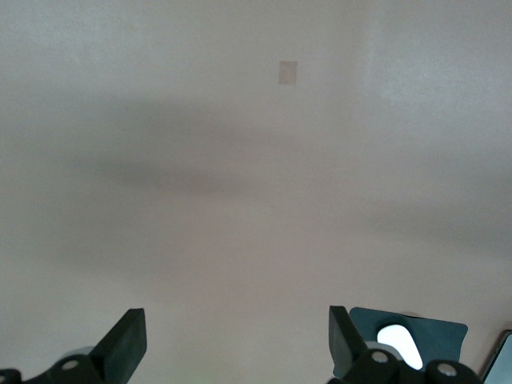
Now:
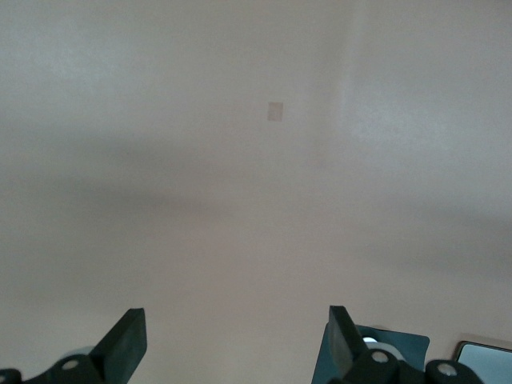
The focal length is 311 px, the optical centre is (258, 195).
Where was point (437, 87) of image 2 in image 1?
[496, 28]
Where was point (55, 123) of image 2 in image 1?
[42, 99]
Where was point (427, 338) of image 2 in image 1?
[465, 326]
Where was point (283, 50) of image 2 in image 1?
out of view
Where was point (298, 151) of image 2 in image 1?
[315, 119]
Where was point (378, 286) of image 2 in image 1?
[409, 271]
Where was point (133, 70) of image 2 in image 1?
[119, 31]
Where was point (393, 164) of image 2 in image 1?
[431, 131]
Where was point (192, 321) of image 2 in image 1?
[205, 306]
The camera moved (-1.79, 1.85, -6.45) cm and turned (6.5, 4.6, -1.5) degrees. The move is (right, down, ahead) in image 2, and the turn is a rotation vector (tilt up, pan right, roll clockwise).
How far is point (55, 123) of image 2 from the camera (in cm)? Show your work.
Same point in image 1: (42, 99)
Lens distortion: small
Without the rotation = (42, 99) rotated by (-6.5, -4.6, 1.5) degrees = (12, 126)
Parallax in x = 12 − 55 = -43 px
Pixels from centre = 12 − 258 = -246 px
Depth = (focal length × move right − pixels from centre × move ahead) / parallax = (311 × (-1.79) − (-246) × (-6.45)) / (-43) = (-556.69 − 1586.7) / (-43) = -2143.39 / (-43) = 49.8 cm
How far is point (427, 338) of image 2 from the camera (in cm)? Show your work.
Same point in image 1: (465, 326)
Lens distortion: small
Without the rotation = (465, 326) rotated by (-6.5, -4.6, 1.5) degrees = (437, 367)
Parallax in y = 367 − 338 = 29 px
Pixels from centre = 367 − 195 = 172 px
Depth = (focal length × move down − pixels from centre × move ahead) / parallax = (311 × 1.85 − 172 × (-6.45)) / 29 = (575.35 − (-1109.4)) / 29 = 1684.75 / 29 = 58.1 cm
